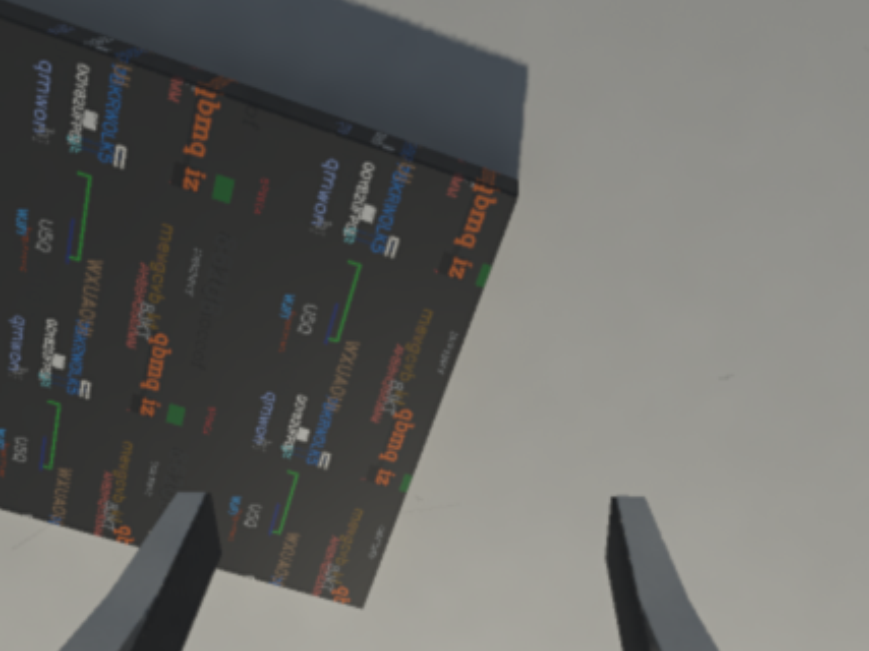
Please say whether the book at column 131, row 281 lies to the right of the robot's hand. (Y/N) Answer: N
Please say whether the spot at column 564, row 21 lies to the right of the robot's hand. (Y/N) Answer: Y
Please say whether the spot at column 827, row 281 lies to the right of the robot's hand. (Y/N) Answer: Y
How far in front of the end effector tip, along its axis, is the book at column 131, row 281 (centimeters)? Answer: 13.5
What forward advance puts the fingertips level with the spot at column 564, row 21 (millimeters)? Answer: 150
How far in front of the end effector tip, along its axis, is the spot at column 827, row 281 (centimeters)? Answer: 14.8
